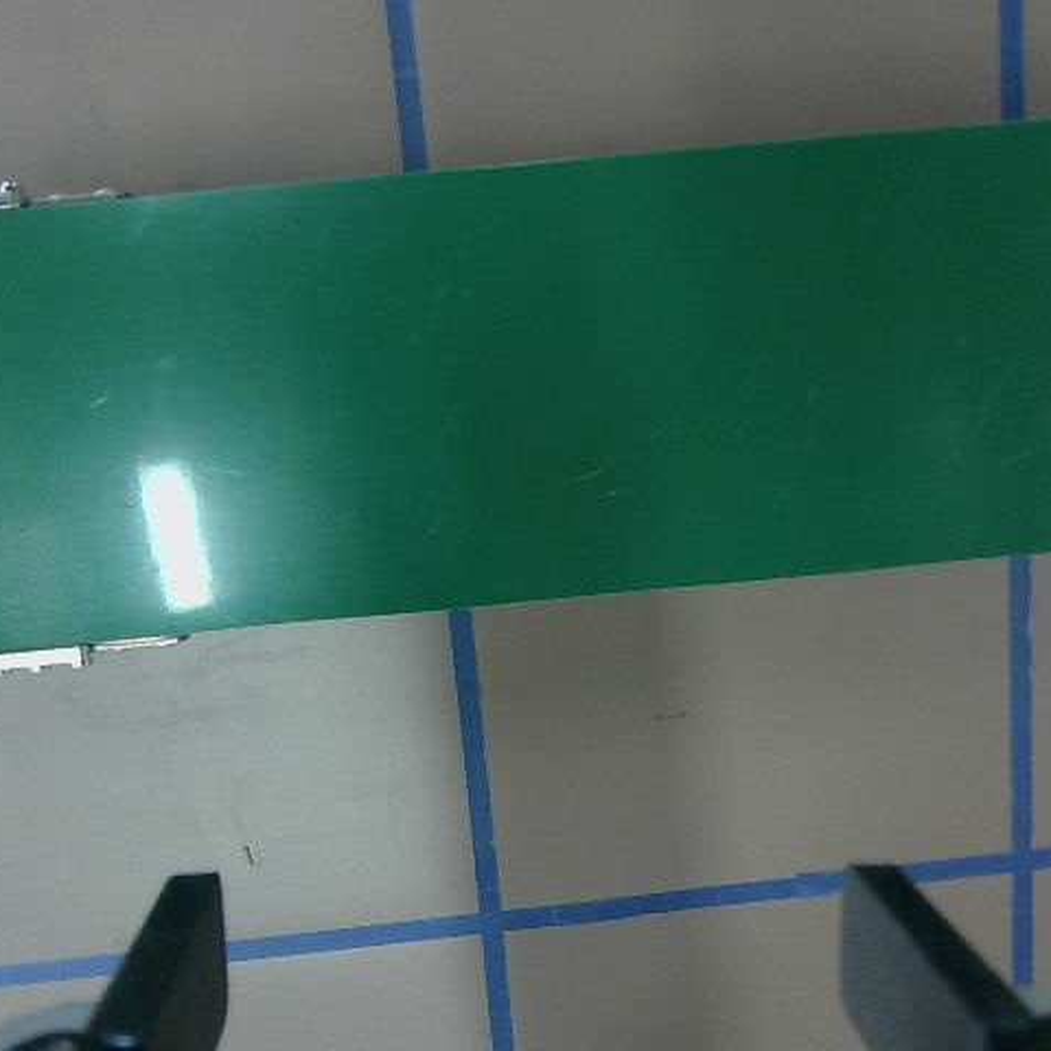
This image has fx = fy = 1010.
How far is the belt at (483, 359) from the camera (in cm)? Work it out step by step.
Real size ≈ 14.9 cm
Edge pixels: (462, 172), (512, 603)
Apparent size = √((512 - 462)² + (603 - 172)²) = 434 px
Distance from the camera = focal length × real size / apparent size = 1010 × 14.9 / 434 = 34.7 cm
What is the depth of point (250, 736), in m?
0.437
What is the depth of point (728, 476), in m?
0.355
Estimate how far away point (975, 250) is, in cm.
35.0
